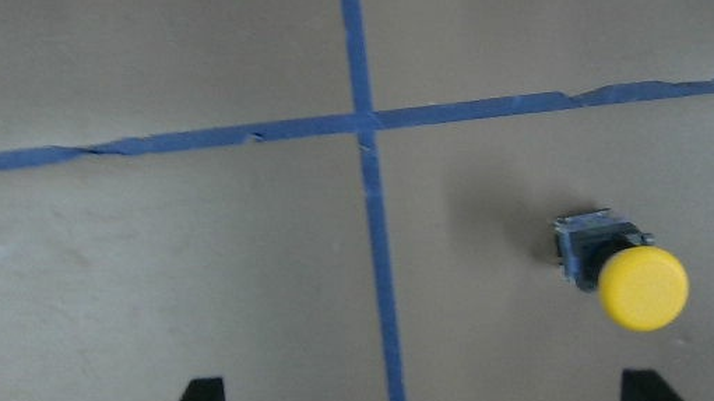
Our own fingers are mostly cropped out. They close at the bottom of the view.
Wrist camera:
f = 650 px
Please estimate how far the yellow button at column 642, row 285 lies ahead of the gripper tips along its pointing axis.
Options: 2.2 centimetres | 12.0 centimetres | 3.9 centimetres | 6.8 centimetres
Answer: 12.0 centimetres
